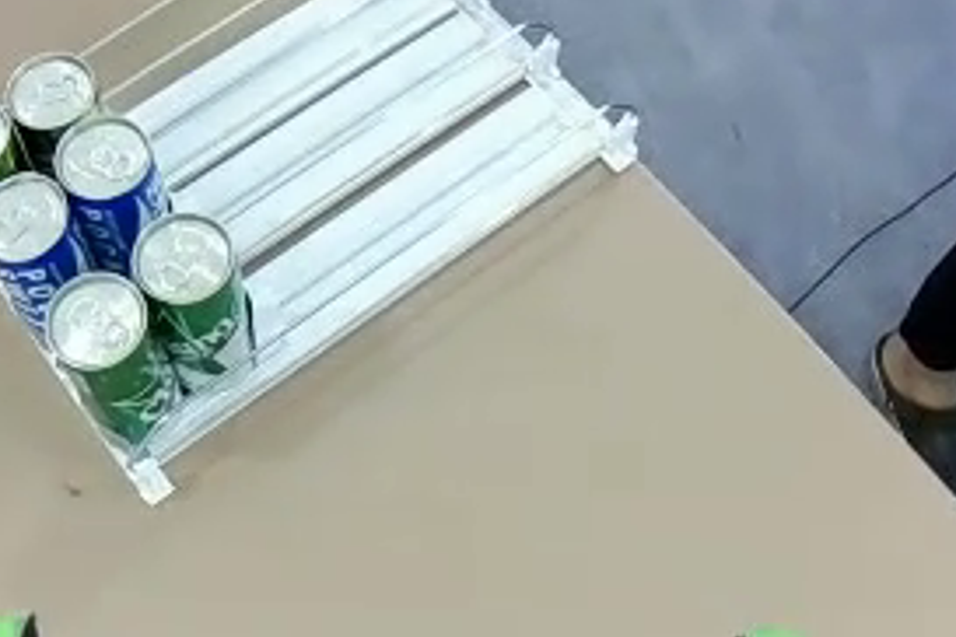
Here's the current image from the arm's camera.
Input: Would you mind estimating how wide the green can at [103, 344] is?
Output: 0.044 m
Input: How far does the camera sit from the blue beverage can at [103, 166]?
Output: 0.644 m
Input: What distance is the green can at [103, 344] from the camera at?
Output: 0.606 m
